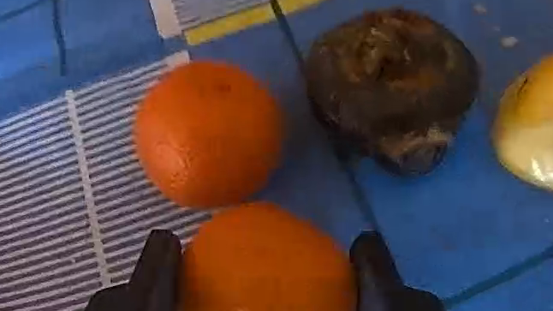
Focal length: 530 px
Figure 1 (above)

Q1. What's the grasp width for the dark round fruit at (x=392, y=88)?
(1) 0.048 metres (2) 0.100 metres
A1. 1

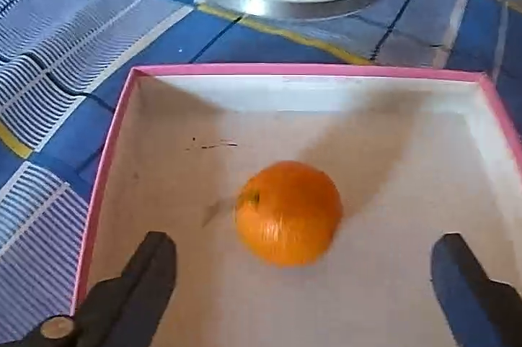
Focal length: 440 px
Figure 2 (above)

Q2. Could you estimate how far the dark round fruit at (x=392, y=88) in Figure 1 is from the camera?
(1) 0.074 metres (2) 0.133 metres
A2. 2

